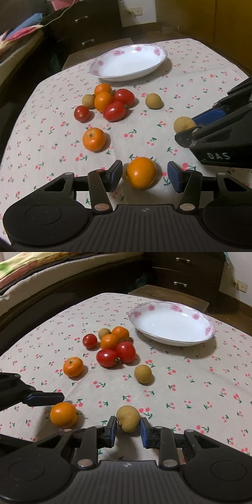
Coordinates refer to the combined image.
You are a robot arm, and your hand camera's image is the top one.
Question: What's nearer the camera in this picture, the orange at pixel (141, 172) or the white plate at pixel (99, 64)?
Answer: the orange

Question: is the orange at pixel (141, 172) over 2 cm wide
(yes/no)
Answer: yes

